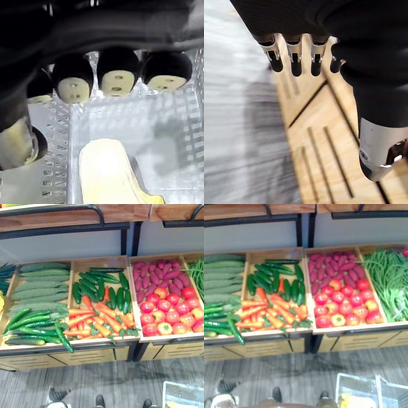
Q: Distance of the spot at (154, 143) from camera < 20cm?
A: No.
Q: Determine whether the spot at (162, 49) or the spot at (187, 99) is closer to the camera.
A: spot at (162, 49)
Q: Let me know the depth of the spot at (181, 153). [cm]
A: 33.9
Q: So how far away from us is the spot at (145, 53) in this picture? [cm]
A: 9.2
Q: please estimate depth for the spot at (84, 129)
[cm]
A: 37.9
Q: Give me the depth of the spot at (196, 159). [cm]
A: 33.2
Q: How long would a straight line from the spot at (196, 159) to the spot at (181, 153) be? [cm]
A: 2.0
